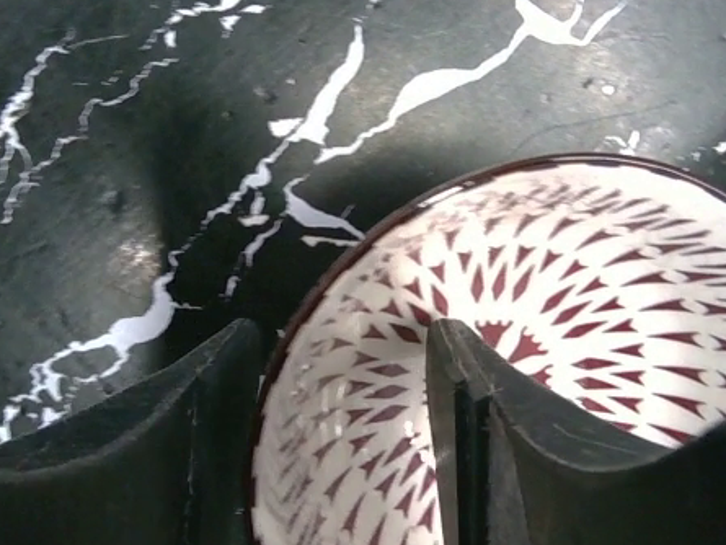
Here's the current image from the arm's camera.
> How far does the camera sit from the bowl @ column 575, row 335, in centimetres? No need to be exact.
16
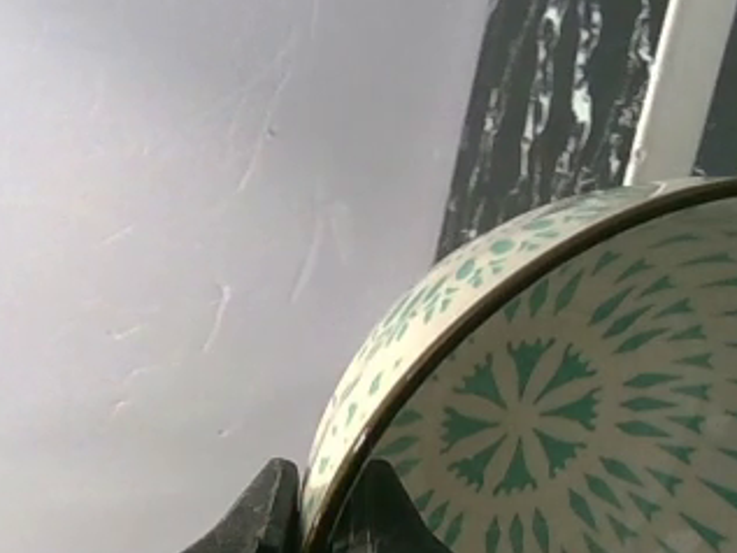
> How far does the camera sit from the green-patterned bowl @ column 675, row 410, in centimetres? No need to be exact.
17
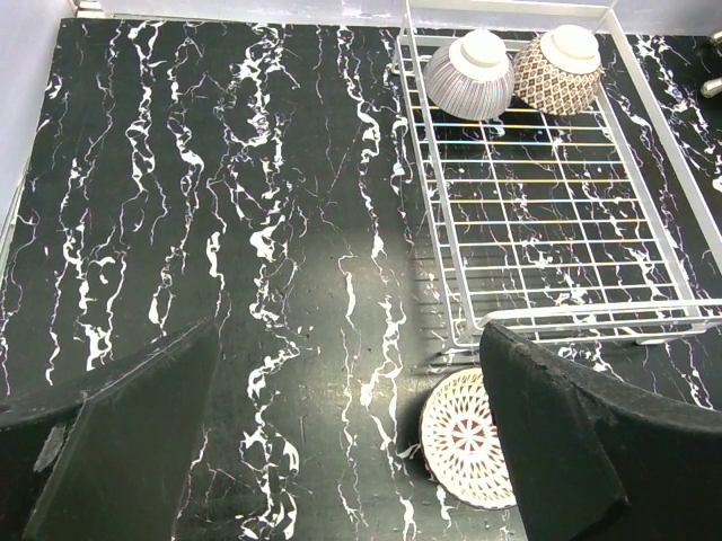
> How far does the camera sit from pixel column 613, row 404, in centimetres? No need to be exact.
8
